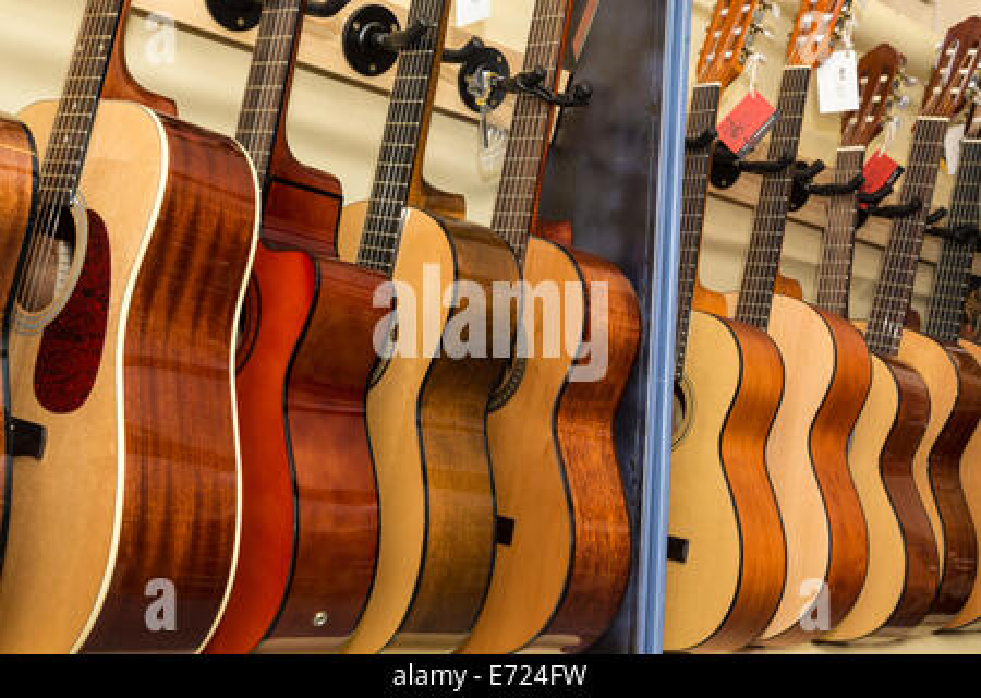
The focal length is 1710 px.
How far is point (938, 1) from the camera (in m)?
2.527
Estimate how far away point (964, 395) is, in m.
2.514
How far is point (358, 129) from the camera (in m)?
2.249
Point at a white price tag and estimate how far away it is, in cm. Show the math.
Pixel: (838, 83)
Edge pixels: (833, 112), (842, 51)
Span in the image = √((842 - 833)² + (112 - 51)²) = 62 px
True span ≈ 8.9 cm
Distance = focal length × true span / span in the image = 1710 × 8.9 / 62 = 245.5 cm
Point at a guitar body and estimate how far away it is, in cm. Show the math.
Pixel: (304, 435)
Edge pixels: (299, 648), (312, 182)
Span in the image = √((312 - 299)² + (648 - 182)²) = 466 px
True span ≈ 48.8 cm
Distance = focal length × true span / span in the image = 1710 × 48.8 / 466 = 179.1 cm
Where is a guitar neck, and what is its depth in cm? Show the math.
Pixel: (694, 208)
Edge pixels: (676, 378), (707, 83)
Span in the image = √((707 - 676)² + (378 - 83)²) = 297 px
True span ≈ 39.6 cm
Distance = focal length × true span / span in the image = 1710 × 39.6 / 297 = 228.0 cm
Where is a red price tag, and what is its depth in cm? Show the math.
Pixel: (746, 125)
Edge pixels: (729, 147), (764, 99)
Span in the image = √((764 - 729)² + (147 - 99)²) = 59 px
True span ≈ 8.0 cm
Distance = focal length × true span / span in the image = 1710 × 8.0 / 59 = 231.9 cm
